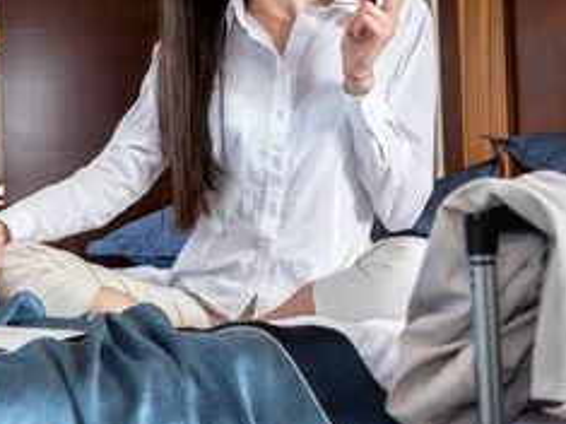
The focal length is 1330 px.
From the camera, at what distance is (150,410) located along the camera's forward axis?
123cm

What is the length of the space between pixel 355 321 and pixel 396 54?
56cm

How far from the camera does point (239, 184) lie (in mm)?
2150

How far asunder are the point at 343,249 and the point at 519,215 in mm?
924

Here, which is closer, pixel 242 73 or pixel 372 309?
pixel 372 309

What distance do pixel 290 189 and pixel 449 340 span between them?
88cm

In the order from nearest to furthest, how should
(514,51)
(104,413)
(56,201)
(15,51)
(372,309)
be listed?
(104,413)
(372,309)
(56,201)
(514,51)
(15,51)

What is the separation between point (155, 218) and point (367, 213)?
181 cm

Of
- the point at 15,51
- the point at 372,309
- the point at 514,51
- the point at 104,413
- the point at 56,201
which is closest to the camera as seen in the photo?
the point at 104,413

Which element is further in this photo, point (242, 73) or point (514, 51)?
point (514, 51)

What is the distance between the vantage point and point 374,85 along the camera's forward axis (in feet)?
6.53

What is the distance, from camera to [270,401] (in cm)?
129

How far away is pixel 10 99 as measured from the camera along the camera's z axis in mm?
5228

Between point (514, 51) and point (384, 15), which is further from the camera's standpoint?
point (514, 51)

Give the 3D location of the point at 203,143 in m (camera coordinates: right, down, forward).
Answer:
(-0.13, -0.11, 2.18)

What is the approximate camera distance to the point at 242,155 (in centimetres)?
215

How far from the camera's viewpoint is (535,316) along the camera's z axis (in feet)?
4.08

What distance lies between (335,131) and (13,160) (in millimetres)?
3342

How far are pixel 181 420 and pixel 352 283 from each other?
0.57 m

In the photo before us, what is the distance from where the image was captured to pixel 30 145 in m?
5.26

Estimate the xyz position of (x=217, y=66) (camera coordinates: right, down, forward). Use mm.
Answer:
(-110, -247, 2247)

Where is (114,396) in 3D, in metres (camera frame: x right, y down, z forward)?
(-0.16, 0.17, 1.25)

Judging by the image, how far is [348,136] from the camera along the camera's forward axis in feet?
6.91
